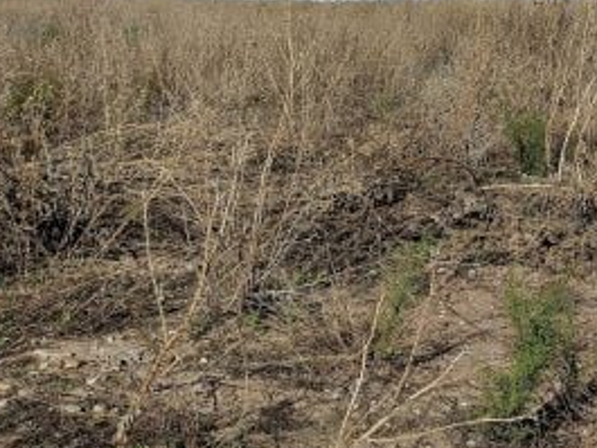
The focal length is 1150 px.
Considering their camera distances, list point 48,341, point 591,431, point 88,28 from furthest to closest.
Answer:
point 88,28, point 48,341, point 591,431

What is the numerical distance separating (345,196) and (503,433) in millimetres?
2700

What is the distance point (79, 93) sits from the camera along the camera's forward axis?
7626mm

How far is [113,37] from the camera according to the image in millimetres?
9425

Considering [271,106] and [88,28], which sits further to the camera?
[88,28]

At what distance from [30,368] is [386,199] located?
2593mm

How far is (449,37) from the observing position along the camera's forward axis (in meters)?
12.0

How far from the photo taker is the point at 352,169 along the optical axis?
20.9 feet

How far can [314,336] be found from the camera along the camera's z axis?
4488 mm

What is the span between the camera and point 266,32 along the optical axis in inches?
388

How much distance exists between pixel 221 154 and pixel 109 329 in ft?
5.34

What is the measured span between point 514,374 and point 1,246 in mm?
2781

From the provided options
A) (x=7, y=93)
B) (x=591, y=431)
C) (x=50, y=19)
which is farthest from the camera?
(x=50, y=19)

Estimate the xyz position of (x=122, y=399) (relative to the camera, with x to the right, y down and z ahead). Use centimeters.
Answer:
(-56, 57, 389)

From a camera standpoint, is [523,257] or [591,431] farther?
[523,257]

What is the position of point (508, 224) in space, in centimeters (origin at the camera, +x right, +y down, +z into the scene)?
(106, 0, 576)

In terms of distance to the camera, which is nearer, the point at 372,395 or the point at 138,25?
the point at 372,395

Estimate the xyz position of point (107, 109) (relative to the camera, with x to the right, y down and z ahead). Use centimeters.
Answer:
(-97, -59, 611)

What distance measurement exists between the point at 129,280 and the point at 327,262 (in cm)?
89

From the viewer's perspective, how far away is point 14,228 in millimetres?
5437

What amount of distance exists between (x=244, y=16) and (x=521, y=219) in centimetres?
756

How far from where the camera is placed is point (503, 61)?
811 centimetres

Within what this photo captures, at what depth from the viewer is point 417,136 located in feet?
23.1
